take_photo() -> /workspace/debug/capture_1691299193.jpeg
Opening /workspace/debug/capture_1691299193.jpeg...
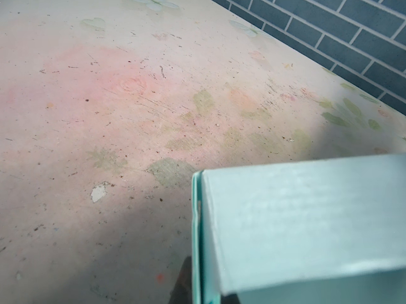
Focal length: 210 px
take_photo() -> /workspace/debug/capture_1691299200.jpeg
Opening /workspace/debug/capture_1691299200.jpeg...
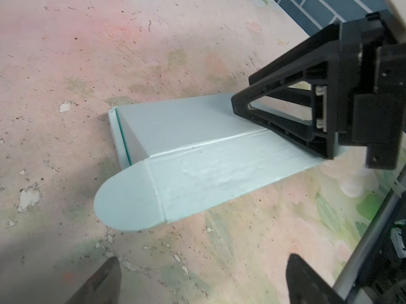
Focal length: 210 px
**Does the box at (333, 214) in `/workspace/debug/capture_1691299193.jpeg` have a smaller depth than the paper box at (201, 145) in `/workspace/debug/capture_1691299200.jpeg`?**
Yes

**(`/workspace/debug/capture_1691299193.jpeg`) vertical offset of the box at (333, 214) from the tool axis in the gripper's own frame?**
Up: 3.8 cm

